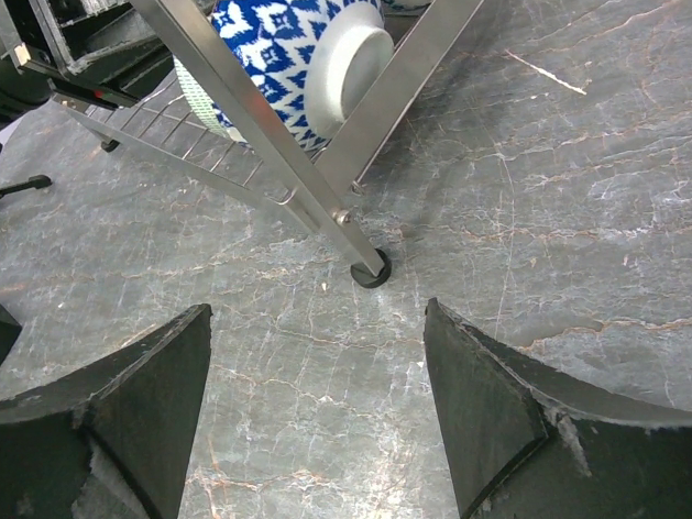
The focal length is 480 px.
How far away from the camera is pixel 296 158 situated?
19.3 cm

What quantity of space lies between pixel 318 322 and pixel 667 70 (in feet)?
0.768

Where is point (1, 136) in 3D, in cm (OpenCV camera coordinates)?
(-52.1, -18.6, 68.7)

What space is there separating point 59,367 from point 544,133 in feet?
1.272

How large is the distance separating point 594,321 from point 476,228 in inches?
3.03

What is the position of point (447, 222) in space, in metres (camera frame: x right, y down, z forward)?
(0.057, -0.021, 0.275)

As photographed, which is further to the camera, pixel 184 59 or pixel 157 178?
pixel 157 178

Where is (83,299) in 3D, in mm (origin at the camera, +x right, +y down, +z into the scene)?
(-227, 35, 397)

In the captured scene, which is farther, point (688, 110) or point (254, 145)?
point (688, 110)

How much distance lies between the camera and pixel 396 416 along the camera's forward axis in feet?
0.771

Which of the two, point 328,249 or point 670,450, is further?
point 328,249

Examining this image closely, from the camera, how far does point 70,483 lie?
64 millimetres

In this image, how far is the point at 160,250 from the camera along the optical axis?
38.2 centimetres

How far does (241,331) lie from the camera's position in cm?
30.3

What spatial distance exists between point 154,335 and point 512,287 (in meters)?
0.182

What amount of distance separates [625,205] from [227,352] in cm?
23.7

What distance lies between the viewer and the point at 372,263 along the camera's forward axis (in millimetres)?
262

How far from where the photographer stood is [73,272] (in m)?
0.424

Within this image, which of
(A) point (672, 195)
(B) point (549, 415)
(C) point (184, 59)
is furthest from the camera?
(A) point (672, 195)

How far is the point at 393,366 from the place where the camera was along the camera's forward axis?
248 millimetres

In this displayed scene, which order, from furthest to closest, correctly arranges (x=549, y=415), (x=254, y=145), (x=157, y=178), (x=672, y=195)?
(x=157, y=178) → (x=672, y=195) → (x=254, y=145) → (x=549, y=415)

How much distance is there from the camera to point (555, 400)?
75mm

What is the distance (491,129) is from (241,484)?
25.1cm
